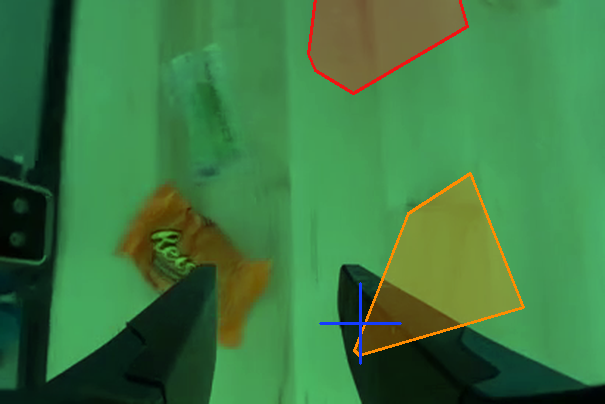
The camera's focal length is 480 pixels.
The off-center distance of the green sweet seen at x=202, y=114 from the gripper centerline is 35 mm left.
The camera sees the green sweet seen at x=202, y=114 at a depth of 262 mm.
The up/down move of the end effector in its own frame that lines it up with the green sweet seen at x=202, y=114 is 14 mm up.
